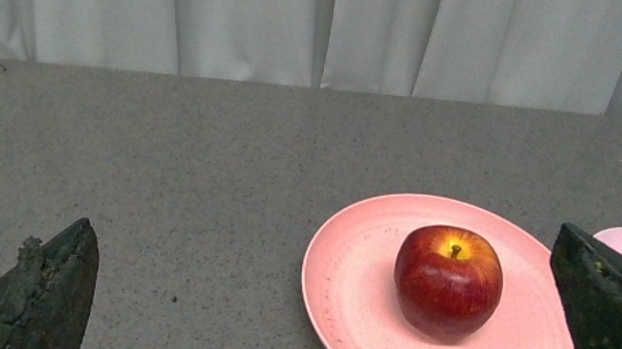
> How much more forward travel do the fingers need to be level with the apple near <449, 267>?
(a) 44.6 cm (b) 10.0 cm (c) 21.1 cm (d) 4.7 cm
(c)
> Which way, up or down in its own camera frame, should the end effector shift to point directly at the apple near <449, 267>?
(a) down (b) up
(a)
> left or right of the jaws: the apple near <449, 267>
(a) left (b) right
(b)
